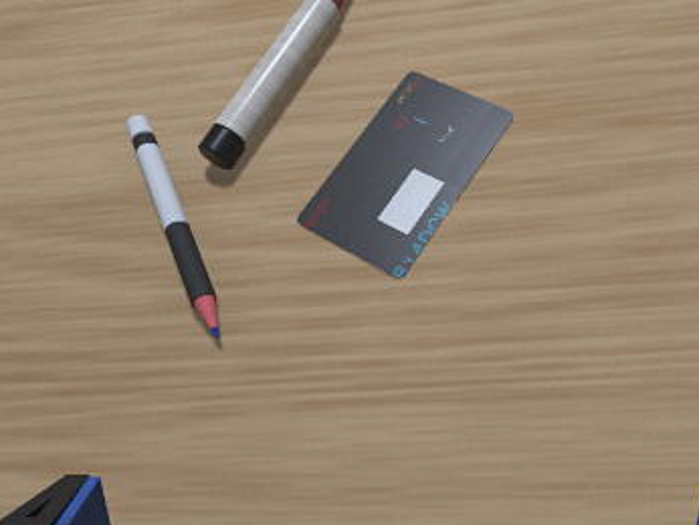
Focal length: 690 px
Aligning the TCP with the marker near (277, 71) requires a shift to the left.
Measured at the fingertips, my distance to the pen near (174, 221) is 19.6 centimeters.
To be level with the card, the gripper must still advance 17.7 centimeters.
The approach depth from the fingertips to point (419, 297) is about 13.6 centimeters.
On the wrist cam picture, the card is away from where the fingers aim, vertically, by 1.5 centimeters up.
